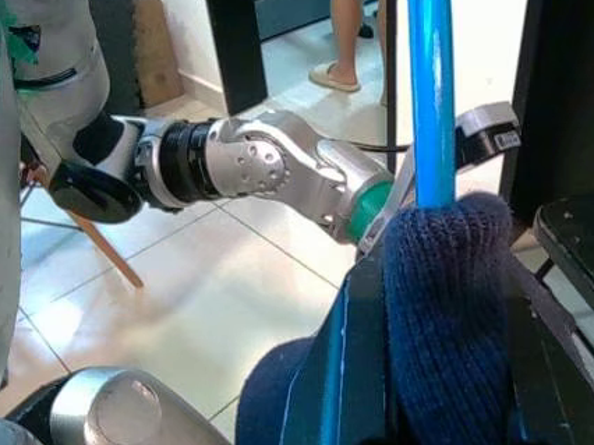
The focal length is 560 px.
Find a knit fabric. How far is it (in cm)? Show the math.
Location: (446, 254)
Edges: (391, 365), (508, 365)
Span in pixels = 508 - 391 = 117 px
Actual span ≈ 1.5 cm
Distance from the camera = focal length × actual span / span in pixels = 560 × 1.5 / 117 = 7.2 cm
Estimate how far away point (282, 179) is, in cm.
37.5
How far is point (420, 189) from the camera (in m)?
0.080
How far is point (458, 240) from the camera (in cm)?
7.1
